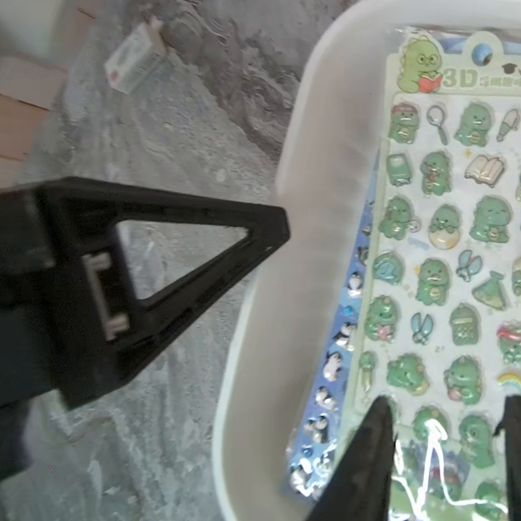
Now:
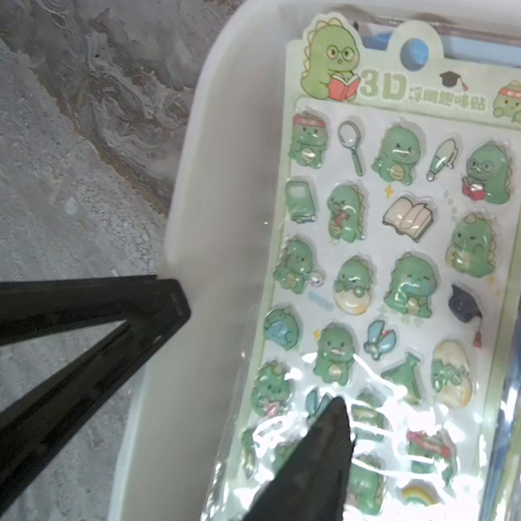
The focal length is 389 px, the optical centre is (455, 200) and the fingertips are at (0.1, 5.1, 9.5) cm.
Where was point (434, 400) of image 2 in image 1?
[516, 303]
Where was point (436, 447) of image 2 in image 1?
out of view
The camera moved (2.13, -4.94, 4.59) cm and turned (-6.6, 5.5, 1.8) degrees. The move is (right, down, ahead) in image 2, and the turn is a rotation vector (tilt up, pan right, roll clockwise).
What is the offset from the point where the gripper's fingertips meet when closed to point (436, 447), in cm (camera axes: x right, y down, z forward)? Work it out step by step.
Same point in image 1: out of view, so can't triangulate
Estimated depth ≈ 12.7 cm
Right of the camera ≈ -0.6 cm
Down from the camera ≈ 7.6 cm
Offset = (right, down, depth) - fingertips = (-0.6, 7.6, 12.7) - (0.1, 5.1, 9.5) = (-0.7, 2.5, 3.2) cm
Between the fingers? no
